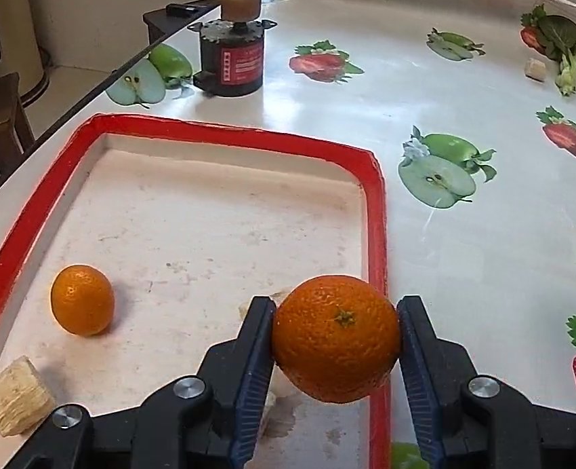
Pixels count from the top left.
Input: depth of the point at (x=561, y=288)
Output: 9.3 inches
Input: which one closer to camera, the point at (x=345, y=308) or the point at (x=312, y=431)?
Output: The point at (x=345, y=308)
Input: At what distance from the camera does the point at (x=1, y=389) appear?
Output: 5.9 inches
Input: Which has more distance from the camera: the point at (x=179, y=261) or the point at (x=407, y=51)?
Output: The point at (x=407, y=51)
